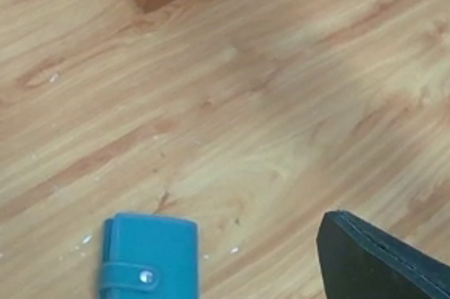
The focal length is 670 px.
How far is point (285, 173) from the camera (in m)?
0.61
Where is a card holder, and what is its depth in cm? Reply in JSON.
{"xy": [150, 284], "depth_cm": 50.2}
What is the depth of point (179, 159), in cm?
59.3
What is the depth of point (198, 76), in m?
0.64
